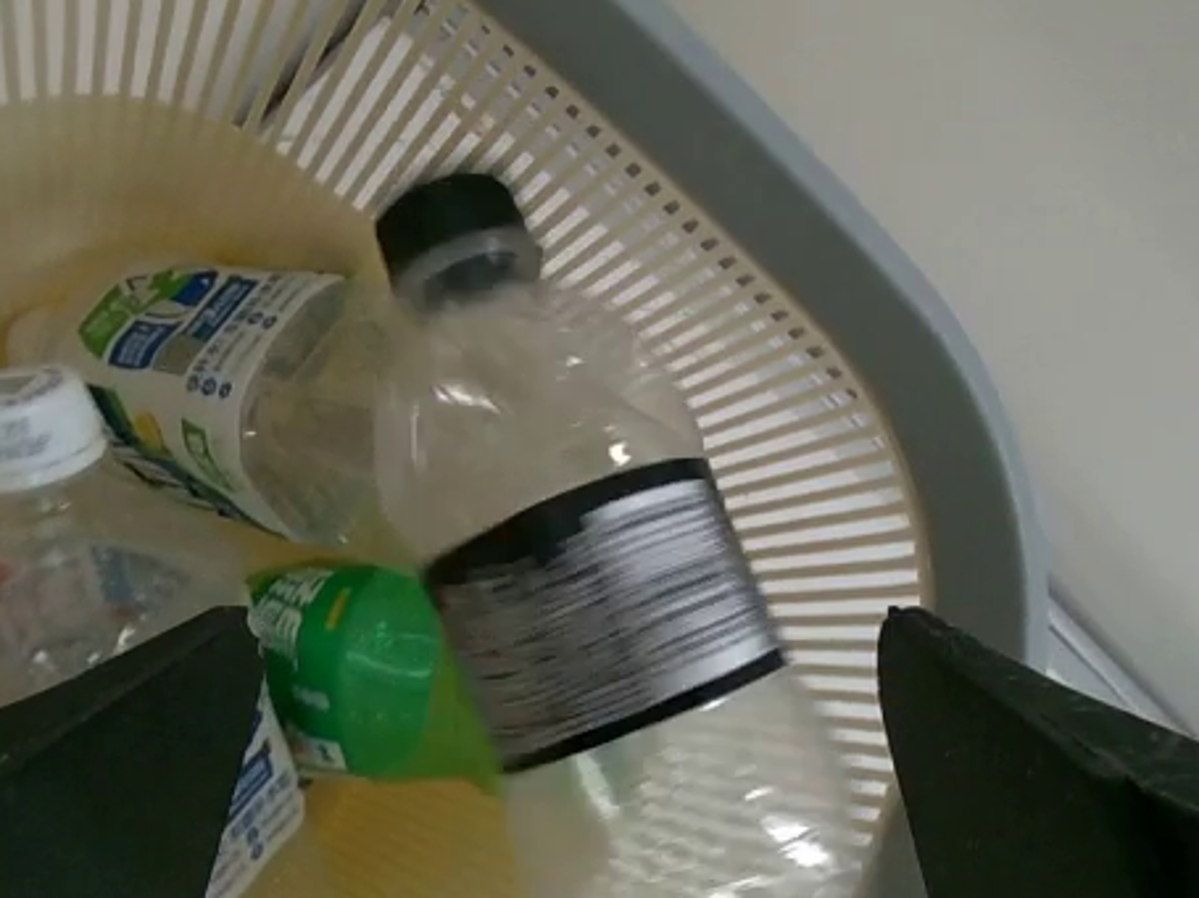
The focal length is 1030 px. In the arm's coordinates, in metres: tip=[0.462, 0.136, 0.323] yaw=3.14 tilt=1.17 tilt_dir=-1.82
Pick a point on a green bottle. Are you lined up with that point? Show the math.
Green bottle: pixel (378, 675)
Spot straight below the gripper: (326, 675)
Offset right in the picture ≈ 0.012 m
Offset up in the picture ≈ 0.000 m
Picture right, in the arm's axes = (cos(yaw), sin(yaw)) = (cos(3.14), sin(3.14)) = (-1.000, 0.002)
Picture up, in the arm's axes = (-sin(yaw), cos(yaw)) = (-0.002, -1.000)
Move = offset right * picture right + offset up * picture up = 0.012 * (-1.000, 0.002) + 0.000 * (-0.002, -1.000) = (-0.012, 0.000) m
Goal = tip + move = (0.462, 0.136) + (-0.012, 0.000) = (0.450, 0.136) m
Length of the move = sqrt((-0.012)^2 + 0.000^2) = 0.012 m
Lined up (within 0.02 m)? 0.012 < 0.02, so yes
